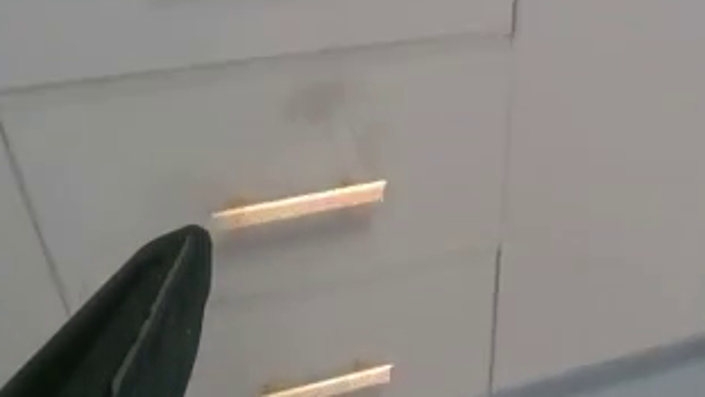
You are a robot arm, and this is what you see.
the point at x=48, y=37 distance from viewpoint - 57.4 cm
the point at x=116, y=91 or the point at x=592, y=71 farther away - the point at x=592, y=71
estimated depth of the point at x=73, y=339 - 9.3 cm
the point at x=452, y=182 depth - 75.3 cm
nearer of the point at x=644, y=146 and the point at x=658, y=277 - the point at x=644, y=146
